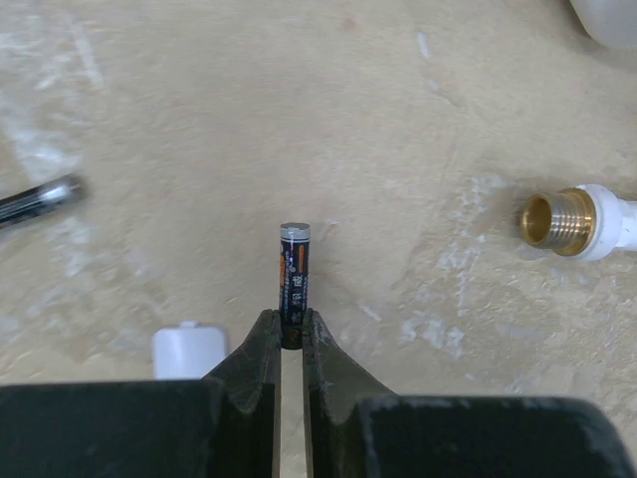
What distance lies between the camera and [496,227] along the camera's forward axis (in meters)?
0.170

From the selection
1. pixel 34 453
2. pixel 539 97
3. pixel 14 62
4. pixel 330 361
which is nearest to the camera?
pixel 34 453

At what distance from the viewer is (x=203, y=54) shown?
0.145m

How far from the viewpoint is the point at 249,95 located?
0.489ft

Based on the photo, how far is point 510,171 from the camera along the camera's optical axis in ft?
0.544

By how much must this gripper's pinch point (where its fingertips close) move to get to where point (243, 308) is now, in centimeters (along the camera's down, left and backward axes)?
(-0.2, 2.1, -1.7)

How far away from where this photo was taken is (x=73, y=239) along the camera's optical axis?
0.500 ft

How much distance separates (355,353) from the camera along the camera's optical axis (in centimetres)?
17.5

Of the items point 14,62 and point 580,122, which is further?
point 580,122

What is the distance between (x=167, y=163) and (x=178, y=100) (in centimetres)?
2.2

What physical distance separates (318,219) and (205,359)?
6.9 centimetres

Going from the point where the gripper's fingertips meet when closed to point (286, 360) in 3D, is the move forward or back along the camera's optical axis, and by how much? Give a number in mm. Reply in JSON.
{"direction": "back", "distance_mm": 53}

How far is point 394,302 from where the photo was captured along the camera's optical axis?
0.172 meters

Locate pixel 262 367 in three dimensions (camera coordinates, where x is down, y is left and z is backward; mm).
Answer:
(27, 12, -89)

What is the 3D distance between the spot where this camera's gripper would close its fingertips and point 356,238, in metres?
0.040

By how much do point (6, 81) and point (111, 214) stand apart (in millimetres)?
55

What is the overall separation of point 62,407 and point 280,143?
13.1 centimetres

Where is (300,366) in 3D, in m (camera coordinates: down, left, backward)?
(0.027, 0.004, -0.091)

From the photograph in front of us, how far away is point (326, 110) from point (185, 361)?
108mm

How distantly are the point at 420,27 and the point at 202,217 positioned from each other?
101 millimetres

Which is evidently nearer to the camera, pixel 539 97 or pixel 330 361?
pixel 330 361

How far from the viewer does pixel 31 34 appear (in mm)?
137

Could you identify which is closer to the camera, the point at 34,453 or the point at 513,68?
the point at 34,453

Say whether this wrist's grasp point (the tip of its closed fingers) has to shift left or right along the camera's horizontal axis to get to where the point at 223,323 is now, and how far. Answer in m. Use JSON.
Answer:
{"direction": "left", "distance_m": 0.028}

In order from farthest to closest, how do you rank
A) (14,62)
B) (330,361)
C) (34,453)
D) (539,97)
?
(539,97) > (14,62) > (330,361) > (34,453)

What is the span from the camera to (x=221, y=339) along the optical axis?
6.49 inches

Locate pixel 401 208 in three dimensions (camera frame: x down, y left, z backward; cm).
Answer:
(-1.1, -3.1, -16.4)
